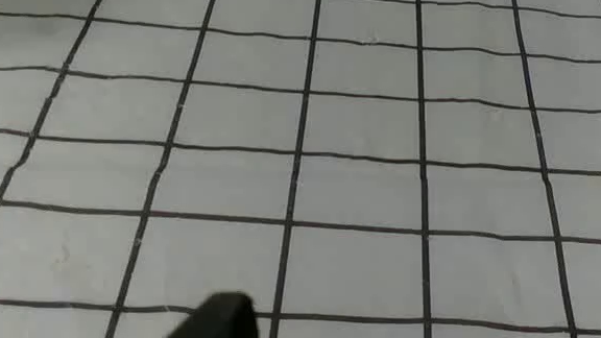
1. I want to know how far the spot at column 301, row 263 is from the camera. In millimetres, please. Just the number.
325
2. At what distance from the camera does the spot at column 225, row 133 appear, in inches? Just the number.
14.7
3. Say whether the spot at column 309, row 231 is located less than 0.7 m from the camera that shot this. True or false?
true
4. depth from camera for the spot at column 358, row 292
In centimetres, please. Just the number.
31.5
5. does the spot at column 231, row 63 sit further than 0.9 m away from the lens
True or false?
false
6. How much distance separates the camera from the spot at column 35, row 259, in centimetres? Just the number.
32.4
